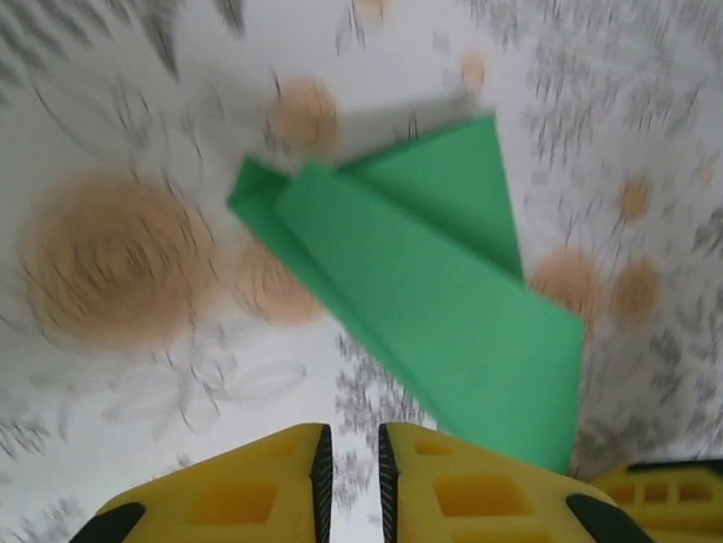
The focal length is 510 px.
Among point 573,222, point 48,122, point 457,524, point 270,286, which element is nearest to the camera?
point 457,524

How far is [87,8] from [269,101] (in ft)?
0.14

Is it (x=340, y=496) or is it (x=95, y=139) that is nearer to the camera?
(x=95, y=139)

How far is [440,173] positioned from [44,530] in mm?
134

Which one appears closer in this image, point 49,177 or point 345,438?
point 49,177

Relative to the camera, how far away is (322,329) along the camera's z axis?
0.14m

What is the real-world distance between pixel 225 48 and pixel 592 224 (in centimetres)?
14.2

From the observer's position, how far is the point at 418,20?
0.468 ft

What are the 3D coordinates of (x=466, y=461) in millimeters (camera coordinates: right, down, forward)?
(15, 28, 74)

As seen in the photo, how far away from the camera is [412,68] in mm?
144

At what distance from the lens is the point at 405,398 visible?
0.517 feet

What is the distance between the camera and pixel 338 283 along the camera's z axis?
0.14 meters

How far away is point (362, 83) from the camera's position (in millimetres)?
137

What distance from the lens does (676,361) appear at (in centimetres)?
22.7

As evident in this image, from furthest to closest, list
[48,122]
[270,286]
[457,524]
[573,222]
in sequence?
[573,222]
[270,286]
[48,122]
[457,524]

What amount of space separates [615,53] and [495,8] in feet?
0.19

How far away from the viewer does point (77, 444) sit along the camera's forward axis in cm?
11.4

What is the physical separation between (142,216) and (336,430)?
3.15 inches

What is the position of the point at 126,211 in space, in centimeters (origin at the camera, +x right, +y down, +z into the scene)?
(-5.4, -1.4, 11.3)

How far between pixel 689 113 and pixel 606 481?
151mm

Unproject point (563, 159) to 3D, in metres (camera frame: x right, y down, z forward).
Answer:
(0.071, -0.039, 0.177)

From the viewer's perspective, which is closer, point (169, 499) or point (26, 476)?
point (169, 499)

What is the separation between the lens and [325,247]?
0.13m
